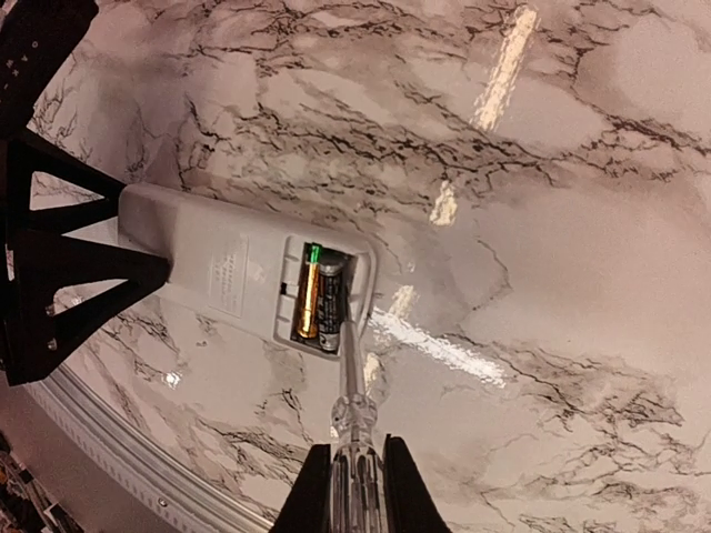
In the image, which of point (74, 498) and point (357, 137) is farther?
point (74, 498)

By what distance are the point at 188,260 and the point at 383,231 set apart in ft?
0.286

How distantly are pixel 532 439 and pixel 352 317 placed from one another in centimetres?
10.5

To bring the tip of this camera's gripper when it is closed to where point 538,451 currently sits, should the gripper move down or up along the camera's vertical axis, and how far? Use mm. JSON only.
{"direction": "down", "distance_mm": 39}

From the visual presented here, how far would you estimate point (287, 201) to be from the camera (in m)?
0.161

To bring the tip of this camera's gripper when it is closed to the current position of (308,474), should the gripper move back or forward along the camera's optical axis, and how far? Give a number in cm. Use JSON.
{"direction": "back", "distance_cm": 1.9}

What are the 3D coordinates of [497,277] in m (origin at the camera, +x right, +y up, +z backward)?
(0.058, -0.005, -0.141)

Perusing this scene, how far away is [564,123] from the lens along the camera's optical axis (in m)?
0.117

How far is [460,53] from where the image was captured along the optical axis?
0.122m

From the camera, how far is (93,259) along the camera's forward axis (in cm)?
12.0

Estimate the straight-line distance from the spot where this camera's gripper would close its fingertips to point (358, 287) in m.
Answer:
0.066

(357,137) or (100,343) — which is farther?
(100,343)

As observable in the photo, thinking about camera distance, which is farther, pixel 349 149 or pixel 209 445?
pixel 209 445

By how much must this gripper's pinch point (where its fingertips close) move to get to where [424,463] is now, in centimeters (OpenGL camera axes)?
(3.8, -5.1, -8.2)

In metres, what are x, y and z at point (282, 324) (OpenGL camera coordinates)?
(-0.026, -0.025, -0.155)

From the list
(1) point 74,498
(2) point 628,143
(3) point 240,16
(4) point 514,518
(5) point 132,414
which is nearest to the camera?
(2) point 628,143

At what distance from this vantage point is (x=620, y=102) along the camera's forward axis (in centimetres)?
10.7

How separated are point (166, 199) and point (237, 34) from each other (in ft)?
0.268

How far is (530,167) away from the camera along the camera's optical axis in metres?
0.126

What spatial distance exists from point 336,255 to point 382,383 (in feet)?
0.221

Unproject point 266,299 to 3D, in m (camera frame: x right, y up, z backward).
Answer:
(-0.033, -0.015, -0.154)

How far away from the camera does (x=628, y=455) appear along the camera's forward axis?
0.139 meters

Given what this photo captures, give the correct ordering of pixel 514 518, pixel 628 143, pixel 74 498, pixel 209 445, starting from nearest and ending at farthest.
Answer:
1. pixel 628 143
2. pixel 514 518
3. pixel 209 445
4. pixel 74 498

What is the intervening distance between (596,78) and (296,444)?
0.228m

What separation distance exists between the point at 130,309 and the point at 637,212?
0.272 meters

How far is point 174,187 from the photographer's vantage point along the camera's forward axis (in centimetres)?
17.9

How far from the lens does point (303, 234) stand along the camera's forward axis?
0.143 metres
